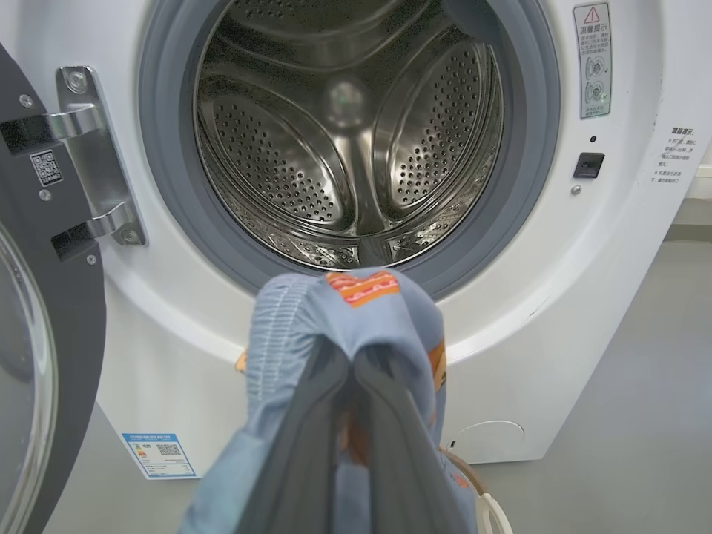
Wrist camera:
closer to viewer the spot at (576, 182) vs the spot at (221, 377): The spot at (576, 182)
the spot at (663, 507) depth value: 48.3 cm
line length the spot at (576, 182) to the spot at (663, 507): 50.6 cm
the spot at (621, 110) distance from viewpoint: 27.5 cm
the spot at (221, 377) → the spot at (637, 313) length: 92.0 cm
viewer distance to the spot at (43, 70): 22.9 cm
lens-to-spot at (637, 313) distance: 83.3 cm
